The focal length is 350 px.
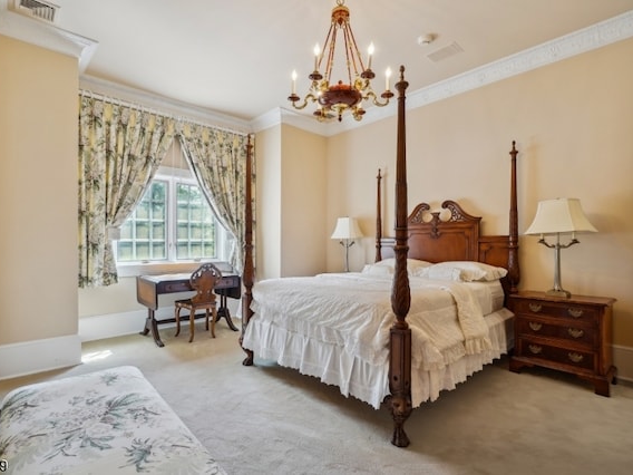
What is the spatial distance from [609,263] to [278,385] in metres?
3.03

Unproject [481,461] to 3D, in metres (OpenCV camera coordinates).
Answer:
(0.89, 1.21, 1.92)

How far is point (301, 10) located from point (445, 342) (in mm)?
2748

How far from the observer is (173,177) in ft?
15.6

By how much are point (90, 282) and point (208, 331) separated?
148 cm

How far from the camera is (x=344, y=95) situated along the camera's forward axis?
7.19 feet

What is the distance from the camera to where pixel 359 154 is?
5.19m

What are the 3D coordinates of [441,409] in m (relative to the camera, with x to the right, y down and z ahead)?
(0.88, 1.21, 2.49)

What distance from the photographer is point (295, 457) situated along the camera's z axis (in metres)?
1.92

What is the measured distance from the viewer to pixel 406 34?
3.15 meters

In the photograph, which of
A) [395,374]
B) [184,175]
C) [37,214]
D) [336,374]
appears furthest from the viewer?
[184,175]

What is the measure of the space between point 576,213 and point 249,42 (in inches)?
127

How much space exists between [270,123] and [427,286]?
348 centimetres

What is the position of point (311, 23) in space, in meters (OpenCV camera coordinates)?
(-0.05, -1.82, 2.98)

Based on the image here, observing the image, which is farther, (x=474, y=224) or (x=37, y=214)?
(x=474, y=224)

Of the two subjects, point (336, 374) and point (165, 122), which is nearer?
point (336, 374)

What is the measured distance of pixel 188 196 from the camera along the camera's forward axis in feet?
16.2

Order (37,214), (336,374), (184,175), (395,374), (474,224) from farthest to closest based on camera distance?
(184,175) → (474,224) → (37,214) → (336,374) → (395,374)

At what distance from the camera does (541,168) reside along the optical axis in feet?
11.5

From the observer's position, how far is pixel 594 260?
3.20m

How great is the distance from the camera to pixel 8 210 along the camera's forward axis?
290 centimetres

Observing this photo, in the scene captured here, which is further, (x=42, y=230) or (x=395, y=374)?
(x=42, y=230)

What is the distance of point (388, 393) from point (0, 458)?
1802 millimetres
